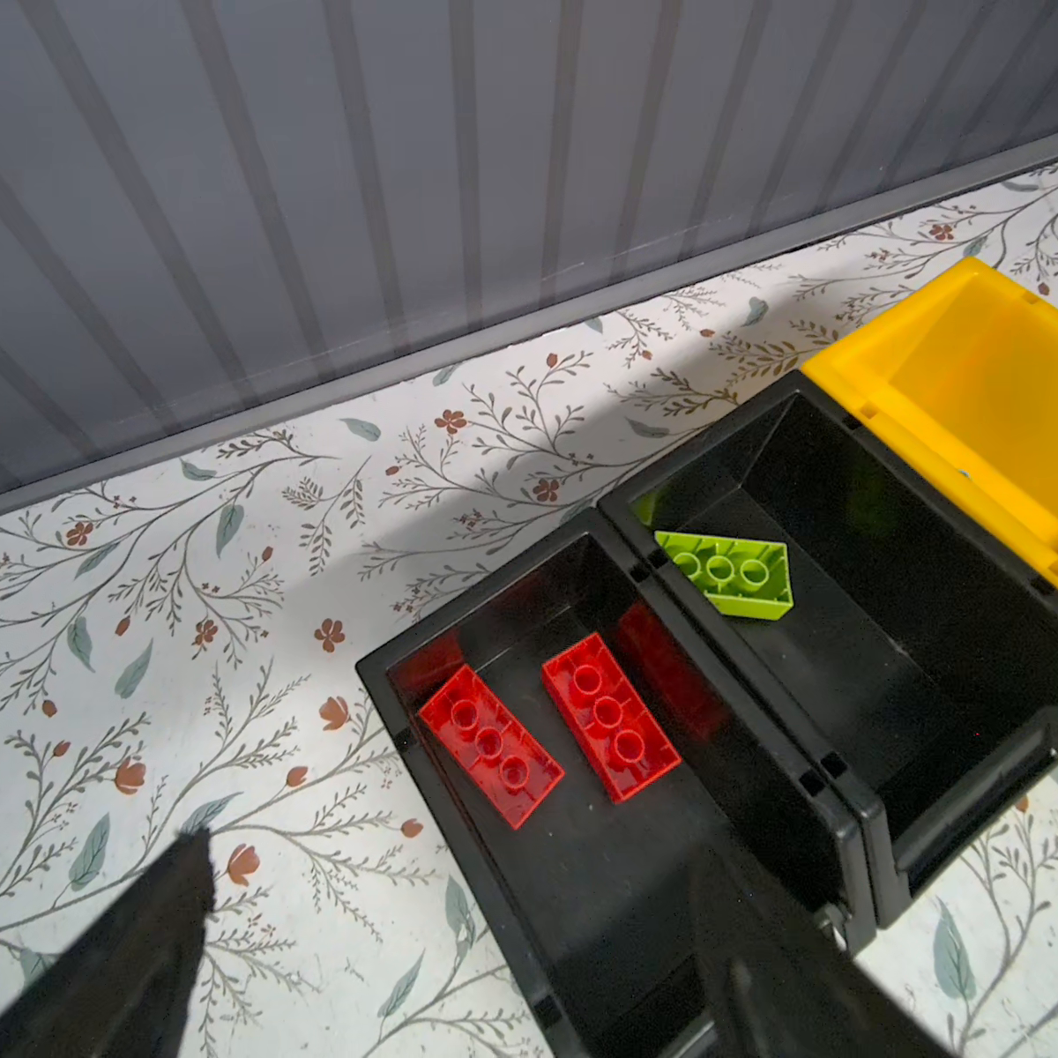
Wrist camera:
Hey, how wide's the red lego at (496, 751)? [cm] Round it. 3 cm
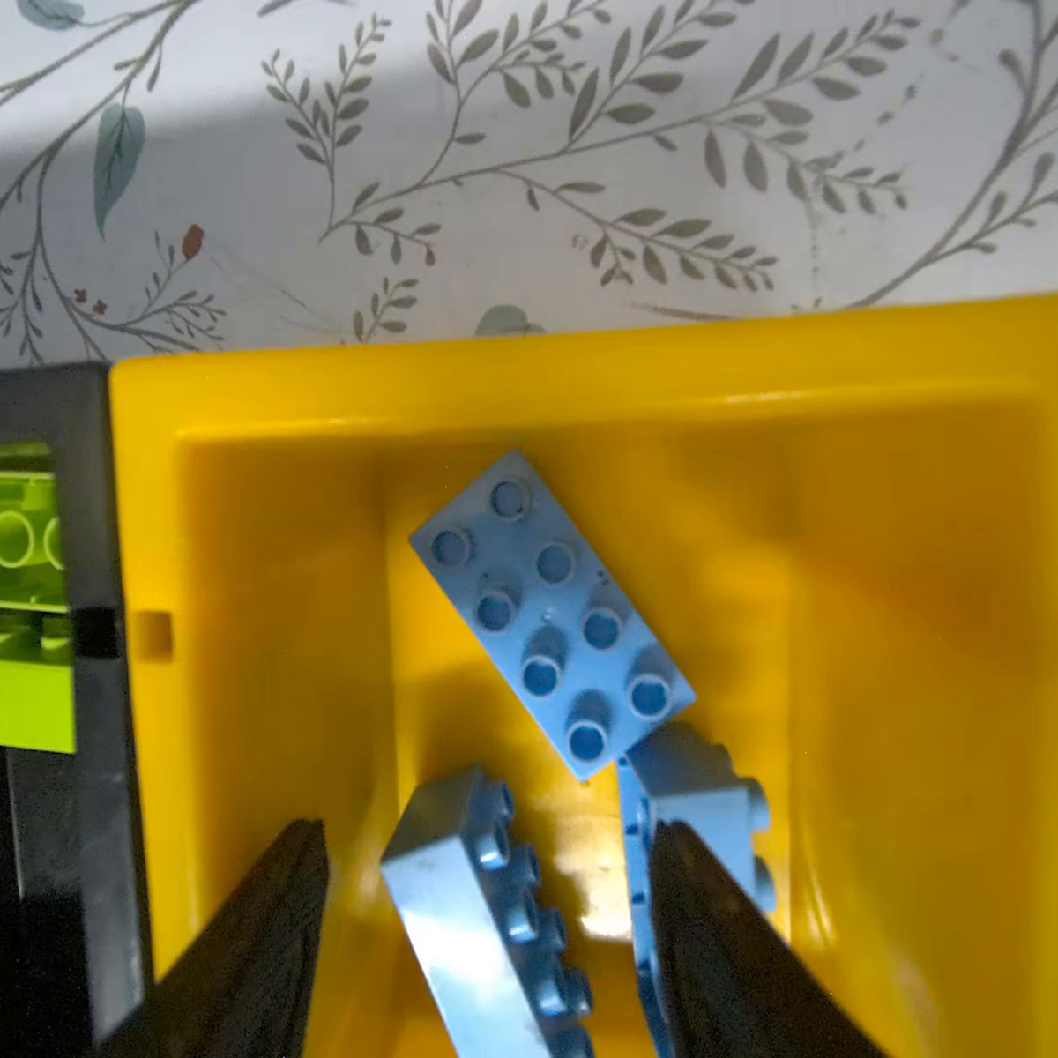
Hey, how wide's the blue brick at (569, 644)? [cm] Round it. 3 cm
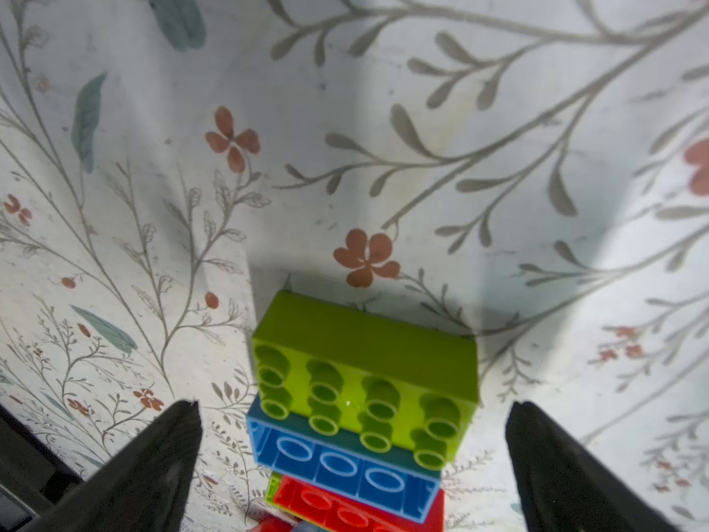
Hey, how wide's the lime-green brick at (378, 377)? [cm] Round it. 3 cm
